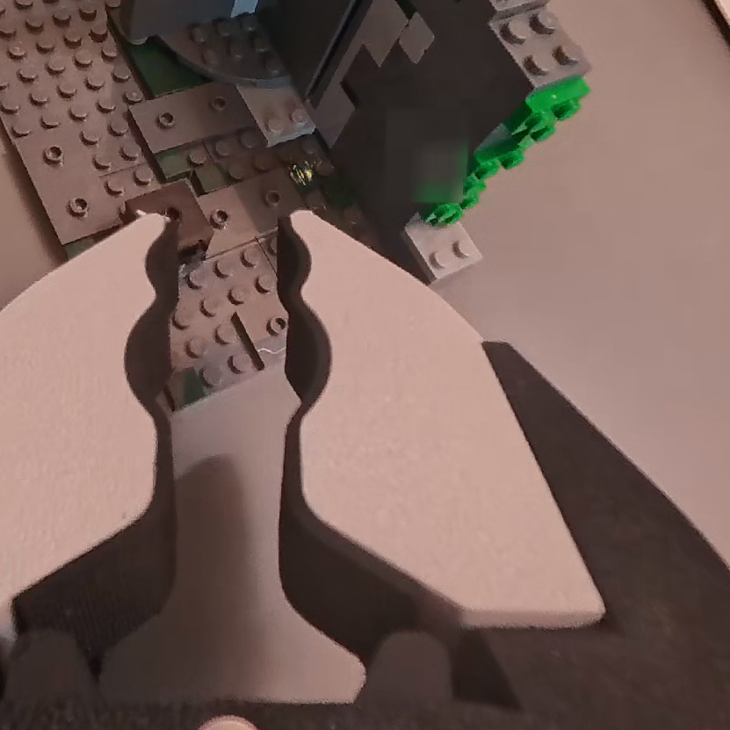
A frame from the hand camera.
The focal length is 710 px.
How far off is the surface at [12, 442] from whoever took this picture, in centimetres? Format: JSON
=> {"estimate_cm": 7.5}
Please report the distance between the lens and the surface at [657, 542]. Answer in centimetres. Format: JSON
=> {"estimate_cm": 7.9}
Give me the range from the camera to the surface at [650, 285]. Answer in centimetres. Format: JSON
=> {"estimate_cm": 23.5}
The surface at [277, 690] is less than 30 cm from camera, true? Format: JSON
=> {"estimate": true}
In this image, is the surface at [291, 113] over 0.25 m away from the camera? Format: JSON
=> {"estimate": false}
